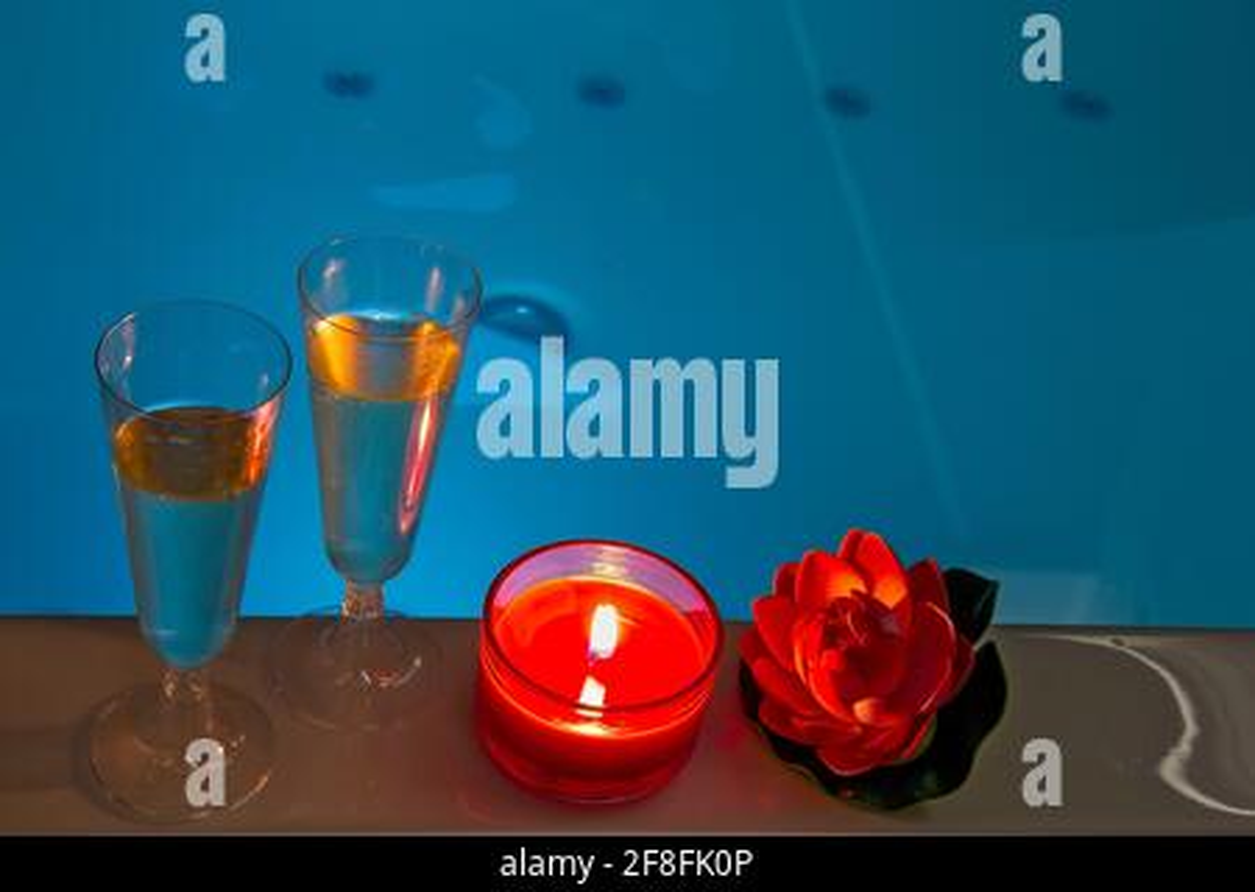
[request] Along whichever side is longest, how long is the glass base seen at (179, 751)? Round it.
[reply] Around 0.06 meters
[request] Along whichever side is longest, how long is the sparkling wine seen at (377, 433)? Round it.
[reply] Around 0.08 meters
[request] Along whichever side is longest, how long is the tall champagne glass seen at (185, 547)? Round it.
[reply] Around 0.16 meters
